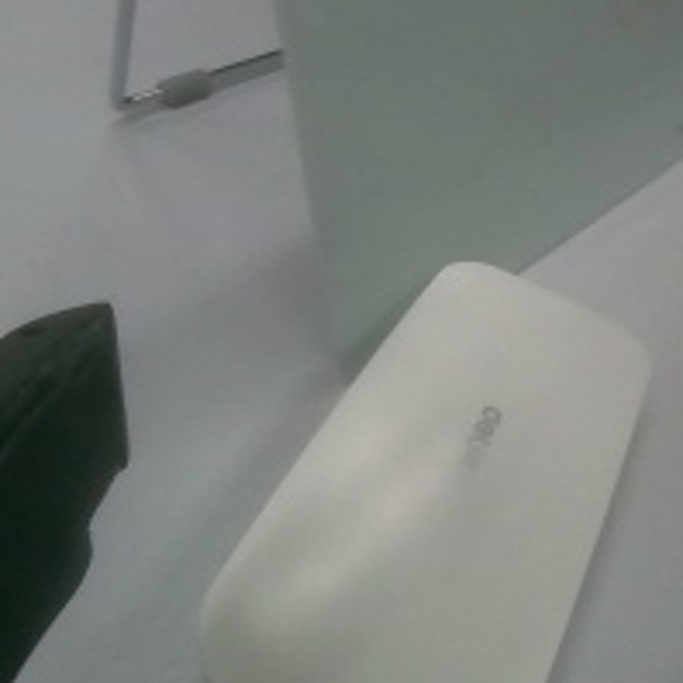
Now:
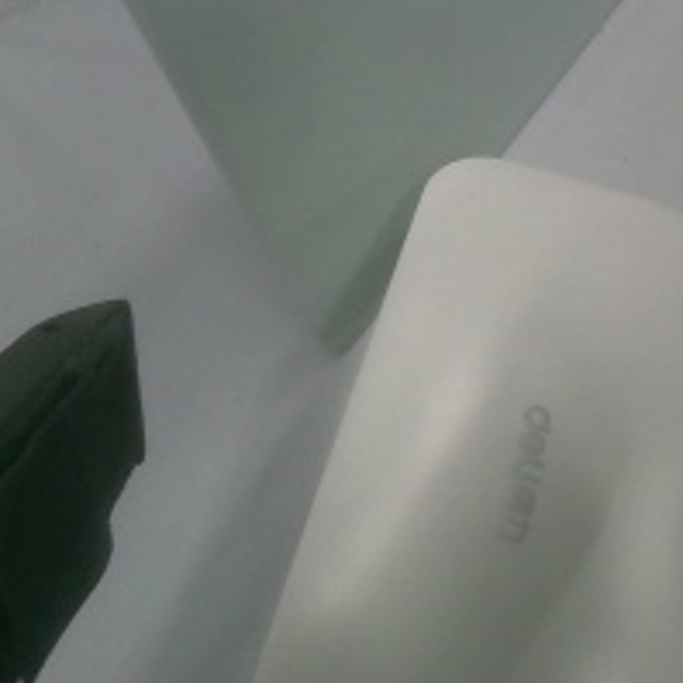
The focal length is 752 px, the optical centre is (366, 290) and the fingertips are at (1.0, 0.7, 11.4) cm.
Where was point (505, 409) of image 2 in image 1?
[468, 406]
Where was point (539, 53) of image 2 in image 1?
[546, 216]
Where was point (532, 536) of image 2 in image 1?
[473, 486]
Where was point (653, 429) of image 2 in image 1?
[579, 443]
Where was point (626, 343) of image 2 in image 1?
[568, 387]
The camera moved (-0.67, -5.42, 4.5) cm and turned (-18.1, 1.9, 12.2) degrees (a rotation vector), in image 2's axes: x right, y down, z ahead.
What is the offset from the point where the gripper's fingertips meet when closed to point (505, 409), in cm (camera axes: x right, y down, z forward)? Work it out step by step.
Same point in image 1: (468, 406)
Lens distortion: small
With the camera's turn undone = (468, 406) rotated by (18.1, -1.9, -12.2) degrees = (440, 147)
Parallax in y = 147 - 409 = -262 px
Pixels from centre = 147 - 290 = -143 px
Depth = (focal length · move down - pixels from centre · move ahead) / parallax = (752 · (-5.42) - (-143) · 4.5) / (-262) = (-4075.84 - (-643.5)) / (-262) = -3432.34 / (-262) = 13.1 cm
Right of the camera = (x - centre x) · depth / focal length = (505 - 366) · 13.1 / 752 = 2.4 cm
Down from the camera = (y - centre y) · depth / focal length = (409 - 290) · 13.1 / 752 = 2.1 cm
From the fingertips = (right, down, depth) - fingertips = (2.4, 2.1, 13.1) - (1.0, 0.7, 11.4) = (1.4, 1.4, 1.7) cm
Between the fingers? no
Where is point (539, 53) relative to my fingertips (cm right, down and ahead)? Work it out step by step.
Same point in image 1: (546, 216)
Lens distortion: small
With the camera's turn undone = (546, 216) rotated by (18.1, -1.9, -12.2) degrees = (487, -76)
Parallax in y = -76 - 53 = -129 px
Pixels from centre = -76 - 290 = -366 px
Depth = (focal length · move down - pixels from centre · move ahead) / parallax = (752 · (-5.42) - (-366) · 4.5) / (-129) = (-4075.84 - (-1647)) / (-129) = -2428.84 / (-129) = 18.8 cm
Right of the camera = (x - centre x) · depth / focal length = (539 - 366) · 18.8 / 752 = 4.3 cm
Down from the camera = (y - centre y) · depth / focal length = (53 - 290) · 18.8 / 752 = -5.9 cm
From the fingertips = (right, down, depth) - fingertips = (4.3, -5.9, 18.8) - (1.0, 0.7, 11.4) = (3.3, -6.6, 7.4) cm
Between the fingers? no
